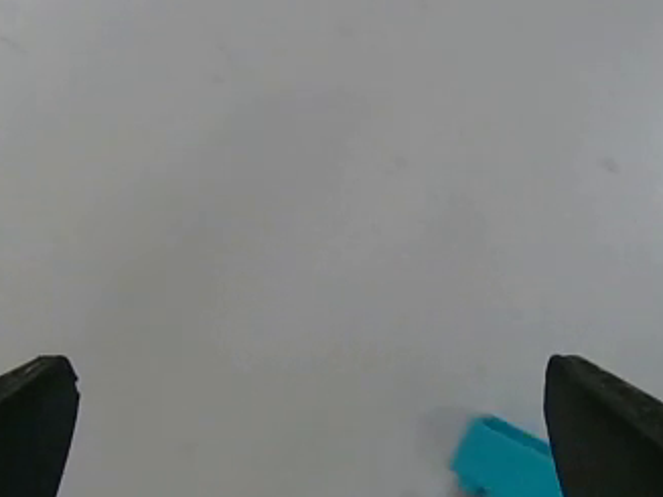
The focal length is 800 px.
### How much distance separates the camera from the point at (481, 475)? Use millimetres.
The point at (481, 475) sits about 261 mm away.

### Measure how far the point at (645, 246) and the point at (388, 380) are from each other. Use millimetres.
approx 107 mm

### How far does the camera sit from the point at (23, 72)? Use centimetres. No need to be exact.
The camera is 41 cm from the point at (23, 72).

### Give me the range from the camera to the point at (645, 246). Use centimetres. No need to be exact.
The point at (645, 246) sits about 28 cm away.

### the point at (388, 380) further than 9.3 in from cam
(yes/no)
Yes

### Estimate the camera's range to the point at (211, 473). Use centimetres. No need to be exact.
Maybe 33 cm.

